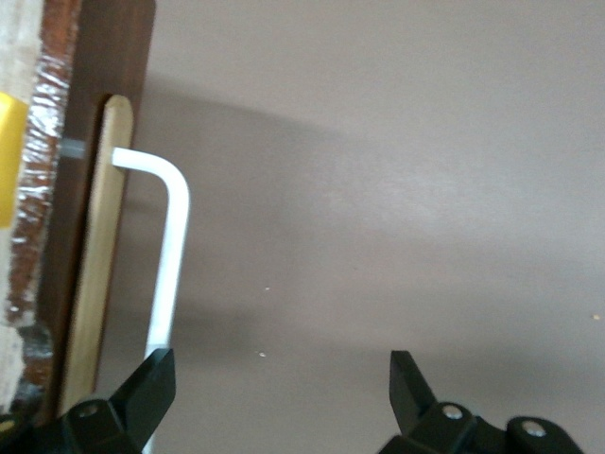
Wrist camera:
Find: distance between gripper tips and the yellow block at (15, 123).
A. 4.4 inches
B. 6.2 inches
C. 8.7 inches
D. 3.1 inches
B
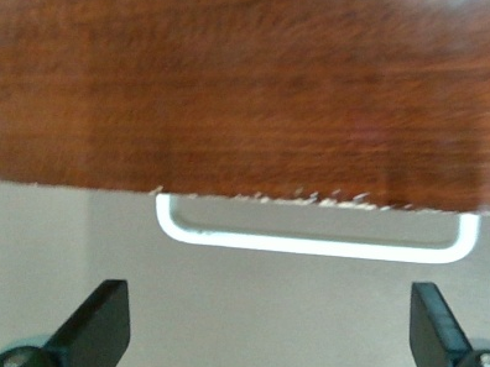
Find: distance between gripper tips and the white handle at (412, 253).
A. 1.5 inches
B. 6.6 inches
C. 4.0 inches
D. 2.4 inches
C
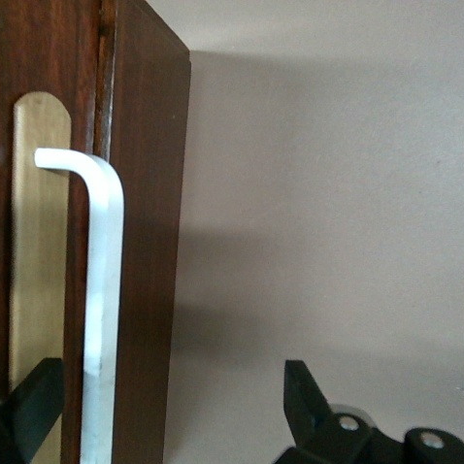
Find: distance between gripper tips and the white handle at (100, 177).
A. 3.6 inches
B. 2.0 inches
A
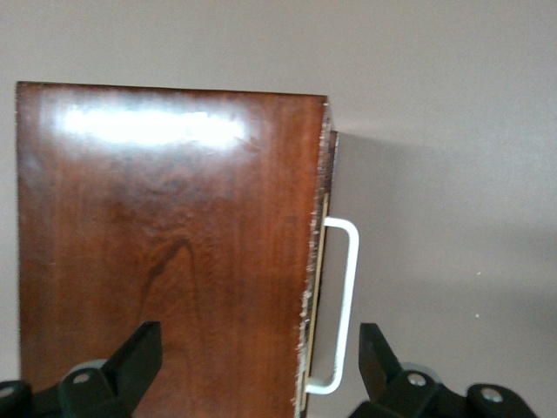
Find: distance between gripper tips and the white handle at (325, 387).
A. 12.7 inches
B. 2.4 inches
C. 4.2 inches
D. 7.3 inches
D
